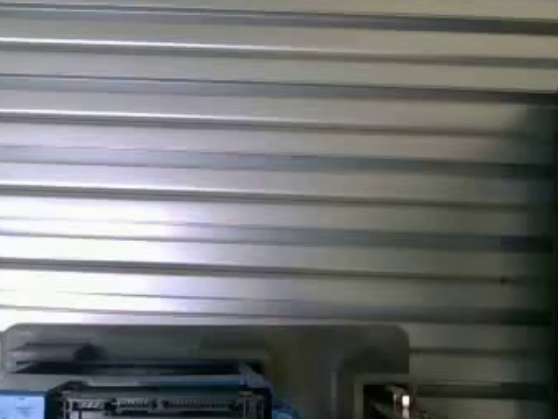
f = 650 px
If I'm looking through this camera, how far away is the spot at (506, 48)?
About 15.0 inches.
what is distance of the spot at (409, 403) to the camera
About 11.4 inches.
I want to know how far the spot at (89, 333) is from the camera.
About 13.1 inches.
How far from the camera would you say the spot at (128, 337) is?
About 13.1 inches.
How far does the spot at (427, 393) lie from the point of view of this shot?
About 14.0 inches.
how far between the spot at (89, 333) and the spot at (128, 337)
About 0.8 inches.
